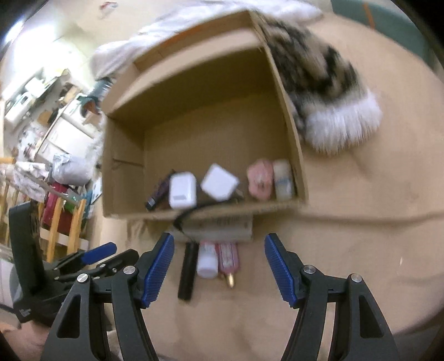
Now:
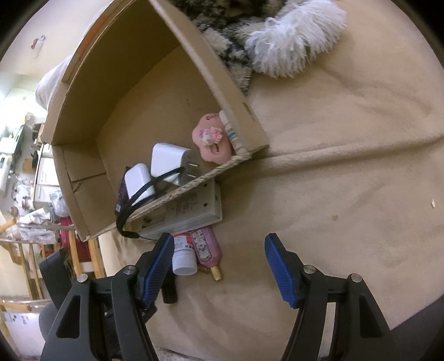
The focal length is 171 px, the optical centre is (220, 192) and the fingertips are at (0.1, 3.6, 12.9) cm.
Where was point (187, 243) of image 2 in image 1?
[214, 251]
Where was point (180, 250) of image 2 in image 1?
[209, 254]
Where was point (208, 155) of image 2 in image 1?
[255, 191]
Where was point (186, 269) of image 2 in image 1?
[208, 272]
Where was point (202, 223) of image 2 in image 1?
[233, 238]
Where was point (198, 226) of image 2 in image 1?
[230, 240]
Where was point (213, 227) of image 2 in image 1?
[238, 244]
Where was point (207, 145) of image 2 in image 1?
[257, 182]
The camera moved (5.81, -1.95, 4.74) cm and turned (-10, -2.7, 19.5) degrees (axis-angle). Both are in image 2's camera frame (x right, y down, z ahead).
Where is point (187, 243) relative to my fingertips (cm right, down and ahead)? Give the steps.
In image 1: (214, 251)
Lens distortion: small
With the camera's turn undone = (214, 251) rotated by (10, 2.7, -19.5) degrees = (236, 217)
Shift in x = 236 − 187 = 49 px
Pixels from centre = 236 − 220 = 16 px
Depth = (focal length × move right − pixels from centre × move ahead) ÷ shift = (171 × 5.81 − 16 × 4.74) ÷ 49 = (993.51 − 75.84) ÷ 49 = 917.67 ÷ 49 = 18.7 cm
Right of the camera ≈ -3.8 cm
Down from the camera ≈ 5.8 cm
Offset = (right, down, depth) − fingertips = (-3.8, 5.8, 18.7) − (0.1, 3.6, 12.9) = (-3.9, 2.2, 5.8) cm
Is that point where the fingertips would close? no
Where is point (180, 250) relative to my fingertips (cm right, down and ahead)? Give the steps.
In image 1: (209, 254)
Lens distortion: small
With the camera's turn undone = (209, 254) rotated by (10, 2.7, -19.5) degrees = (233, 221)
Shift in x = 233 − 180 = 53 px
Pixels from centre = 233 − 220 = 13 px
Depth = (focal length × move right − pixels from centre × move ahead) ÷ shift = (171 × 5.81 − 13 × 4.74) ÷ 53 = (993.51 − 61.62) ÷ 53 = 931.89 ÷ 53 = 17.6 cm
Right of the camera ≈ -4.4 cm
Down from the camera ≈ 6.3 cm
Offset = (right, down, depth) − fingertips = (-4.4, 6.3, 17.6) − (0.1, 3.6, 12.9) = (-4.5, 2.7, 4.7) cm
Is that point where the fingertips would close? no
